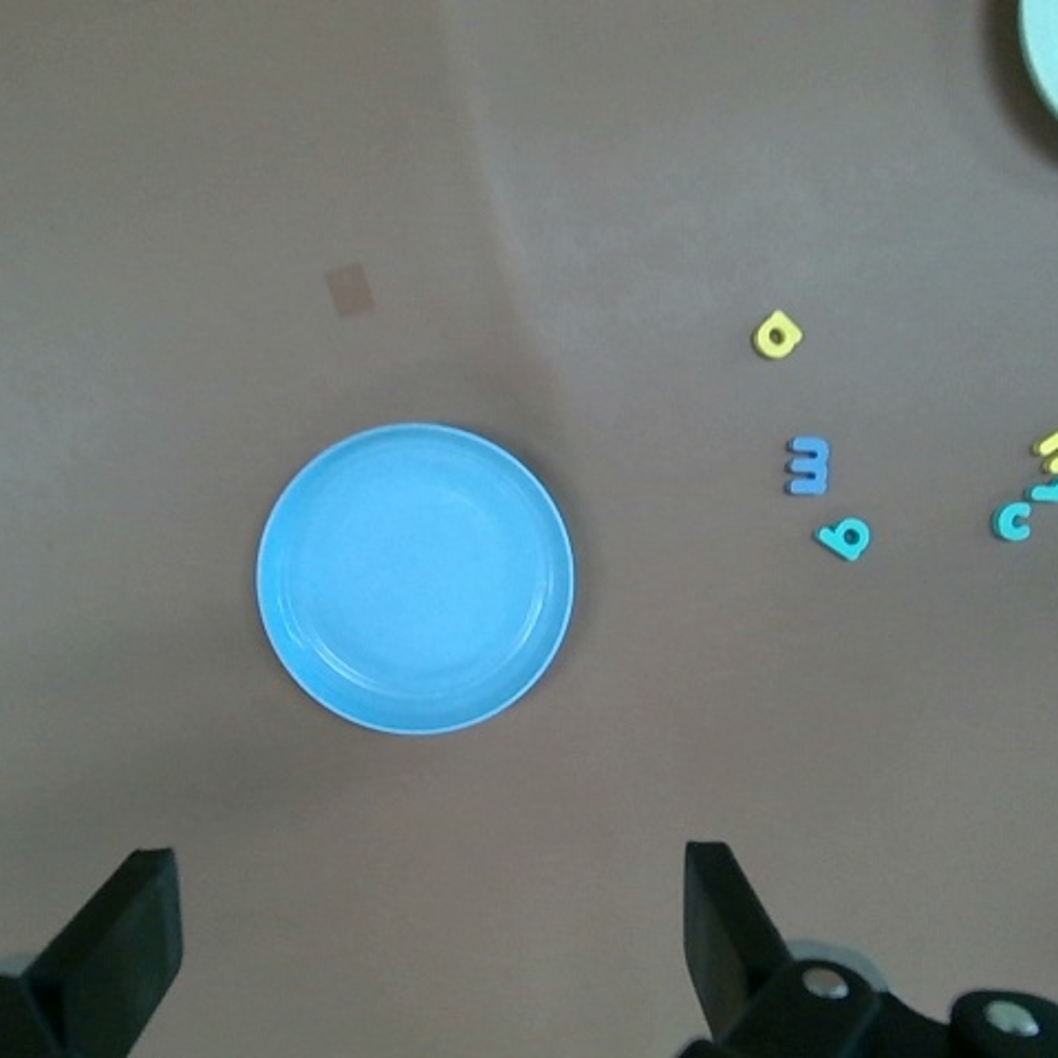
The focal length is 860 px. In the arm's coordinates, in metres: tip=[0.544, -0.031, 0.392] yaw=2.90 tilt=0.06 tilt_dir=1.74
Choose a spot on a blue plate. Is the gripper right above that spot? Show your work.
Blue plate: at (417, 567)
Where the gripper would land: (458, 548)
Error right in the picture ≈ -0.027 m
Error up in the picture ≈ -0.012 m
Picture right, in the arm's axes = (cos(yaw), sin(yaw)) = (cos(2.90), sin(2.90)) = (-0.971, 0.239)
Picture up, in the arm's axes = (-sin(yaw), cos(yaw)) = (-0.239, -0.971)
Move = error right * picture right + error up * picture up = -0.027 * (-0.971, 0.239) + (-0.012) * (-0.239, -0.971) = (0.029, 0.005) m
Target = tip + move = (0.544, -0.031) + (0.029, 0.005) = (0.573, -0.026) m
Distance to move = sqrt(0.029^2 + 0.005^2) = 0.029 m
Lined up (within 0.02 m)? 0.029 >= 0.02, so no
